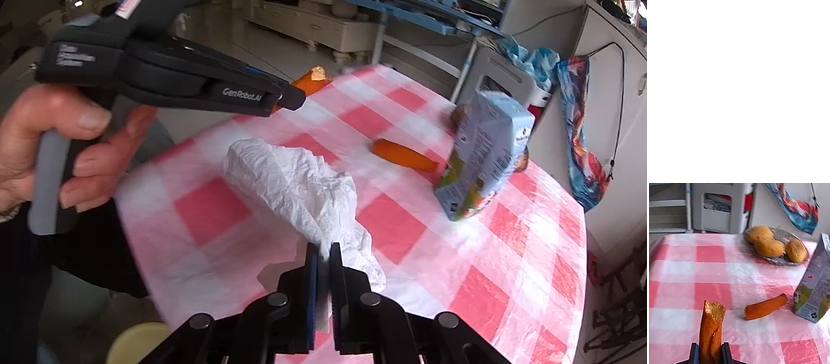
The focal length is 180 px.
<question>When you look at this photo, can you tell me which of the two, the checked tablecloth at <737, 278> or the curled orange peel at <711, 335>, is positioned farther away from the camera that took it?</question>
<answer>the checked tablecloth</answer>
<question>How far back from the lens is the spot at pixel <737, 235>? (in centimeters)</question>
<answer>41 cm</answer>
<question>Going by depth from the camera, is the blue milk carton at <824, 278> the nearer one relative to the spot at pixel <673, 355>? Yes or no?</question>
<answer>no</answer>
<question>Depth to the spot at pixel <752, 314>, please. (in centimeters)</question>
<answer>23 cm</answer>
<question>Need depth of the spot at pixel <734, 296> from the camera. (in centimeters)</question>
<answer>26 cm</answer>
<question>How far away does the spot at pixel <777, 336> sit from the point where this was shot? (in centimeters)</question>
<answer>22 cm</answer>
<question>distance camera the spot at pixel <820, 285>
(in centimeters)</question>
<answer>22 cm</answer>
